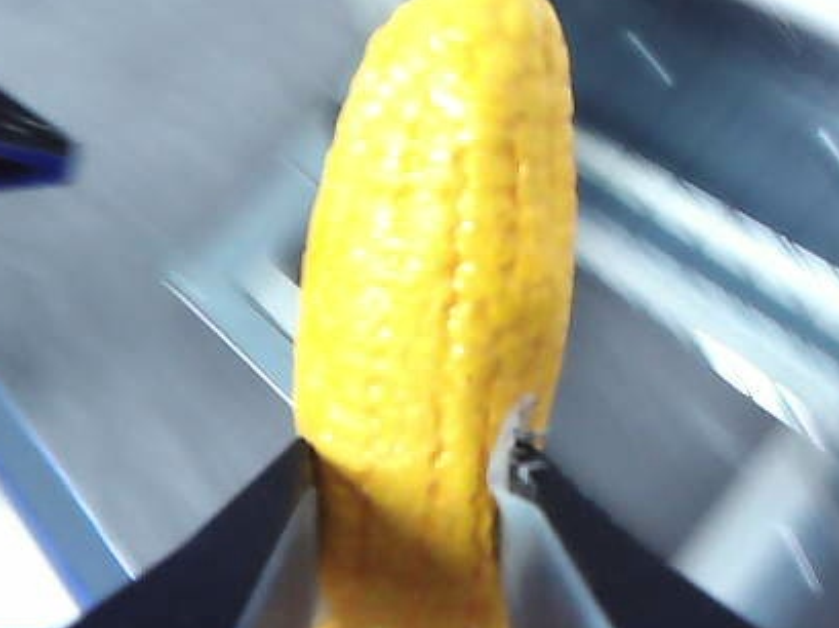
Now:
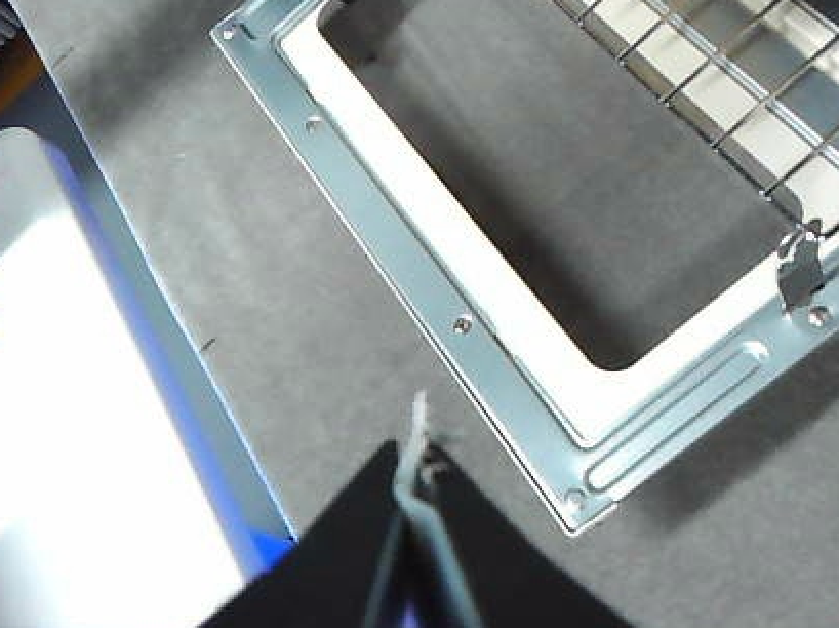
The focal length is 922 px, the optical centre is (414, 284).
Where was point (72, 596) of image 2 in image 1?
out of view
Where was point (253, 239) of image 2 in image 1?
[223, 492]
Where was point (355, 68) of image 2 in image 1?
hidden
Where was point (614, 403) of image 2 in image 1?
hidden
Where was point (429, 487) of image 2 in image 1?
on the gripper
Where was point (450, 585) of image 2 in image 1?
on the gripper
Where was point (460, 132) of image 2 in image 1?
hidden
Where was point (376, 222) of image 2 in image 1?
hidden
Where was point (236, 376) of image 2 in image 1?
out of view
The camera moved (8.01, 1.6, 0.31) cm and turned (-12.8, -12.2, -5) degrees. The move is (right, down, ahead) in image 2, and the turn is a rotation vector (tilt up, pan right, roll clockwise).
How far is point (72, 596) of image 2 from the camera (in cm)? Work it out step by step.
In image 1: out of view, so can't triangulate
Depth ≈ 42.6 cm
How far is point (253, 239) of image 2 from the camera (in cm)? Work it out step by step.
In image 1: (223, 492)
Lens distortion: small
Corrected for the turn = (223, 492) rotated by (12.8, 12.2, 5) degrees = (417, 272)
Parallax in x = 417 − 253 = 164 px
Pixels from centre = 417 − 414 = 3 px
Depth = (focal length × move right − pixels from centre × move ahead) ÷ parallax = (922 × 8.01 − 3 × 0.31) ÷ 164 = (7385.22 − 0.93) ÷ 164 = 7384.29 ÷ 164 = 45.0 cm
